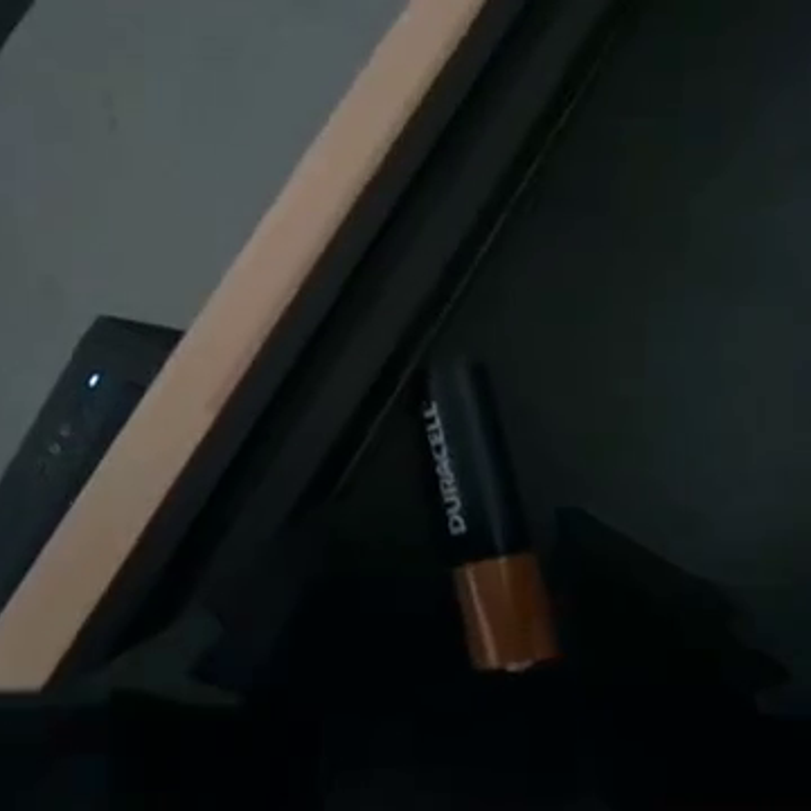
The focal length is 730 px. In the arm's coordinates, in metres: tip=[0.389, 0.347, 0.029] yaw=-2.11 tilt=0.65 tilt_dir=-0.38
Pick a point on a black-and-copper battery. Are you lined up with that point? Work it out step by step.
Black-and-copper battery: at (478, 535)
Going straight down, the gripper lands at: (435, 547)
Error right in the image: about 0.008 m
Error up in the image: about 0.001 m
Image right, in the arm's axes = (cos(yaw), sin(yaw)) = (cos(-2.11), sin(-2.11)) = (-0.513, -0.858)
Image up, in the arm's axes = (-sin(yaw), cos(yaw)) = (0.858, -0.513)
Move = error right * image right + error up * image up = 0.008 * (-0.513, -0.858) + 0.001 * (0.858, -0.513) = (-0.003, -0.007) m
Target = tip + move = (0.389, 0.347) + (-0.003, -0.007) = (0.386, 0.340) m
Distance to move = sqrt((-0.003)^2 + (-0.007)^2) = 0.008 m
Lined up (within 0.02 m)? 0.008 < 0.02, so yes
